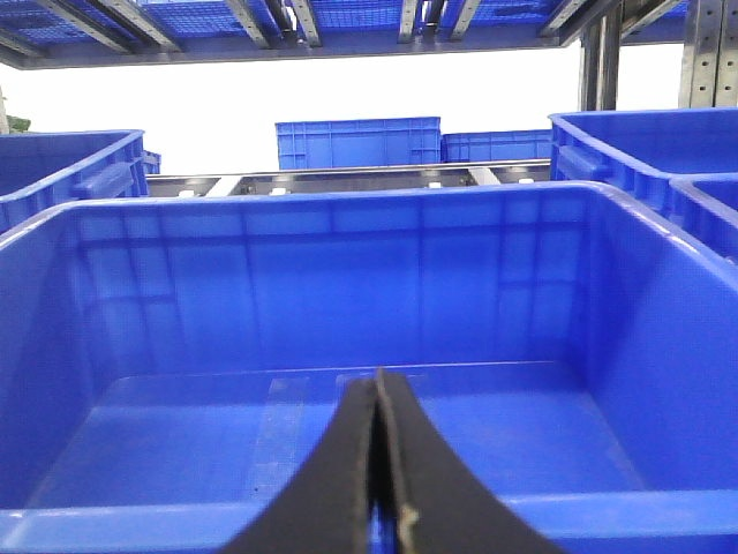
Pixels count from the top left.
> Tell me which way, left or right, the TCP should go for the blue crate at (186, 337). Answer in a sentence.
To grasp the blue crate at (186, 337), the jaws have to slide left.
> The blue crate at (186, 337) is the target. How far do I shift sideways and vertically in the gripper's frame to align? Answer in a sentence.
Aligning the claw with the blue crate at (186, 337) in the gripper's frame takes 15.9 cm to the left and 15.9 cm down.
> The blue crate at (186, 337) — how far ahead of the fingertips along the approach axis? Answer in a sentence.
The along-axis distance from the fingertips to the blue crate at (186, 337) works out to 33.5 cm.
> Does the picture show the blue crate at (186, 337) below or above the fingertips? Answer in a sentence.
In the picture, the blue crate at (186, 337) is above the fingertips.
